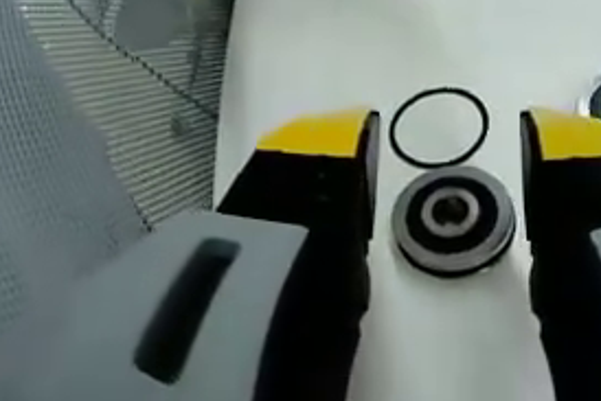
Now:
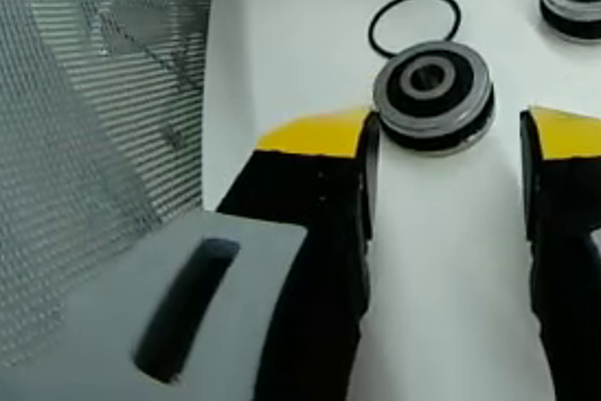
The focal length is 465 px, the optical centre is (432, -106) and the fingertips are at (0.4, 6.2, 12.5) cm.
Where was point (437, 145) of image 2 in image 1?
[457, 274]
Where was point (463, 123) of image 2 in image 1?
[484, 261]
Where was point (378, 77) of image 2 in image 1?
[399, 199]
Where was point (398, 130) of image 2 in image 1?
[420, 261]
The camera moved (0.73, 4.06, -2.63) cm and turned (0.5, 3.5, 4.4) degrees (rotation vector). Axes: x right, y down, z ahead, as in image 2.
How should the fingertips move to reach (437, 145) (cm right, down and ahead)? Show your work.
Match in image 1: (457, 274)
Lens distortion: too large to triangulate
Depth by eye: about 13.8 cm
Right of the camera: about 0.2 cm
Down from the camera: about 8.3 cm
Offset = (right, down, depth) - fingertips = (0.2, 8.3, 13.8) - (0.4, 6.2, 12.5) = (-0.2, 2.1, 1.3) cm
If I closed now, would that point be between the fingertips? no
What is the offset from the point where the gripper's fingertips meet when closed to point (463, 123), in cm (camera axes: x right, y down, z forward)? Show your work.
Match in image 1: (484, 261)
Lens distortion: too large to triangulate
Depth by eye: about 13.7 cm
Right of the camera: about 1.0 cm
Down from the camera: about 7.4 cm
Offset = (right, down, depth) - fingertips = (1.0, 7.4, 13.7) - (0.4, 6.2, 12.5) = (0.6, 1.2, 1.2) cm
If I closed now, would that point be between the fingertips? maybe
